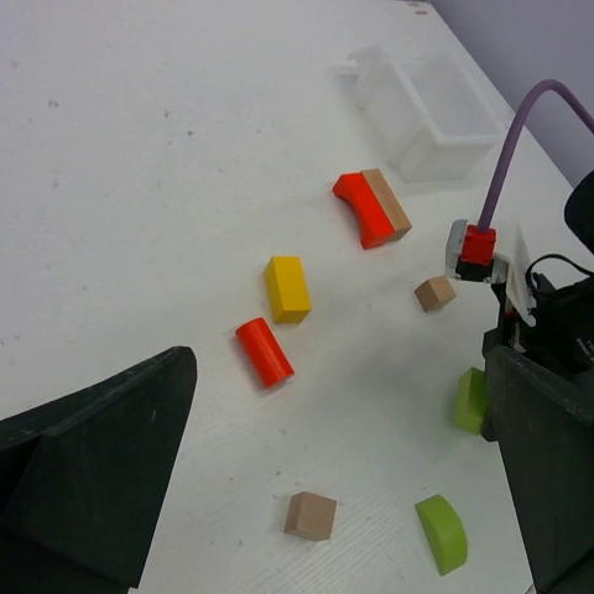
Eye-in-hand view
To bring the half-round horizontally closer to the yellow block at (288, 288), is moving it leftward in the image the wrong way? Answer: no
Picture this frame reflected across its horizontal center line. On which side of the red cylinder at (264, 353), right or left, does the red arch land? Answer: right
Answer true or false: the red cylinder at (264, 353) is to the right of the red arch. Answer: false
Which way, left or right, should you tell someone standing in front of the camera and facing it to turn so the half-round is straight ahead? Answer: left
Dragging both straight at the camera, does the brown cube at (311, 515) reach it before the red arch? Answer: yes
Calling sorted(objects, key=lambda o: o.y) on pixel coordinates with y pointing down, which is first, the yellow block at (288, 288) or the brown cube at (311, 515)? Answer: the yellow block
